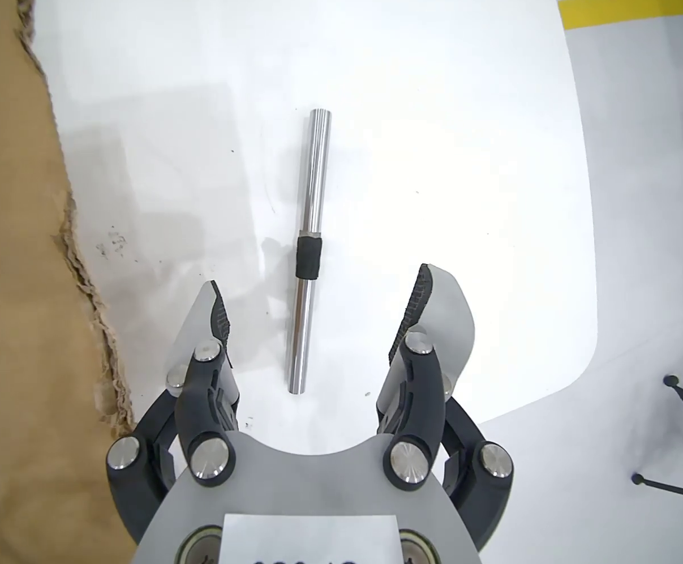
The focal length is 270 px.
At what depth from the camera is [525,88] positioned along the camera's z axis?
0.727 ft

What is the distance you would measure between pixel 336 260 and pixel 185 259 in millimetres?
120

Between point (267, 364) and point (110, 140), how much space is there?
8.29 inches

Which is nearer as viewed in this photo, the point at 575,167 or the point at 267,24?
the point at 267,24

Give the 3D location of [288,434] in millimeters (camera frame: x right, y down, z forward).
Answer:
(-52, 142, 254)

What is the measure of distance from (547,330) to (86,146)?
0.437 metres

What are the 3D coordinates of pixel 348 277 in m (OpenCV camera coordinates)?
(0.003, -0.004, 0.231)

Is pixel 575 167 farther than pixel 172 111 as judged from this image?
Yes

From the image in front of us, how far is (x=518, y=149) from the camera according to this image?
23.3 cm

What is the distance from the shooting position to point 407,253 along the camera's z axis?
0.775ft

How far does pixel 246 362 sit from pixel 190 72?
0.745 feet

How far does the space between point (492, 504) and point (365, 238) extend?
18.4cm

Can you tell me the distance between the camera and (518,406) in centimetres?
29.9

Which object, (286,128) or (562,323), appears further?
(562,323)

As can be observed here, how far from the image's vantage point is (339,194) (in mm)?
214

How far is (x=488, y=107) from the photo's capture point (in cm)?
22.0

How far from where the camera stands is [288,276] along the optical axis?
0.222 meters

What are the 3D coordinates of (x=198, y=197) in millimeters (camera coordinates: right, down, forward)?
(-110, -64, 195)

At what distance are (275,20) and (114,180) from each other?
0.166 meters

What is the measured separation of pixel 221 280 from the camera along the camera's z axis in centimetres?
21.2

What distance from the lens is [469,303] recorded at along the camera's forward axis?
260 mm
